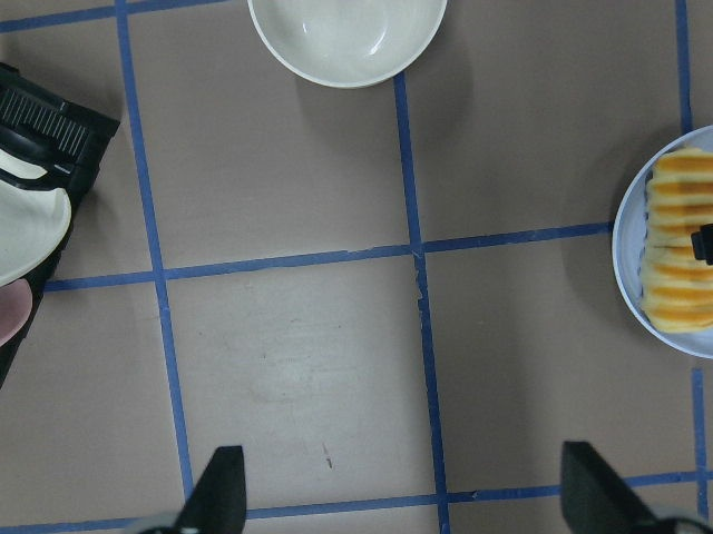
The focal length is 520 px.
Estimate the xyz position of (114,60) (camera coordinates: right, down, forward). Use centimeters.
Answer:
(-21.9, -18.7, 46.1)

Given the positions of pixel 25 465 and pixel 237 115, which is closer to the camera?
pixel 237 115

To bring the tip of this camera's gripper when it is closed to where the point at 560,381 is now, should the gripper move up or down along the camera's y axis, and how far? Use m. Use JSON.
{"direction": "down", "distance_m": 0.046}

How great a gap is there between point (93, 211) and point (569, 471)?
465 mm

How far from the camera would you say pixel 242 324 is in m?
0.48

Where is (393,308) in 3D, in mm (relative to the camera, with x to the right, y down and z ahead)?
(32, 36, 474)

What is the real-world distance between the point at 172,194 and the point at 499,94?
306mm

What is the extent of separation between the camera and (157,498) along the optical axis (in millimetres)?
501

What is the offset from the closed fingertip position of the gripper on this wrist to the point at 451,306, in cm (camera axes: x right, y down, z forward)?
(7.2, -2.3, 31.1)

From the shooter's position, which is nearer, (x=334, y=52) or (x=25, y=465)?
(x=334, y=52)

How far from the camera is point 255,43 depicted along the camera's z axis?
0.46 metres

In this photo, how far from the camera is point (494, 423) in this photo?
480mm

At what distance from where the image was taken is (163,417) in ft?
1.62

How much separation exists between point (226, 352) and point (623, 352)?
1.197ft

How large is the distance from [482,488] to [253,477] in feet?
0.72

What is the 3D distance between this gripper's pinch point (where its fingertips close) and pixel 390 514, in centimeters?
37.7

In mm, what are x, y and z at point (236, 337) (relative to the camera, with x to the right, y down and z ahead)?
(-114, 64, 482)

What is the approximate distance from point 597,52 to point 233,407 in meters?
0.46

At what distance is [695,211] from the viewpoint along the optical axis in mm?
412

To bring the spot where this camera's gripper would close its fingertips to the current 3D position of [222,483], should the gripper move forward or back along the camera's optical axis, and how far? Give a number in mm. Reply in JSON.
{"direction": "back", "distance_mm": 36}

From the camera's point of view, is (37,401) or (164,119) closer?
(164,119)

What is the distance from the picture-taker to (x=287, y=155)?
18.25 inches

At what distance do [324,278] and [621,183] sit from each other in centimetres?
27.7

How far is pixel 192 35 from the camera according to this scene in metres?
0.46

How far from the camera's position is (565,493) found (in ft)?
0.47
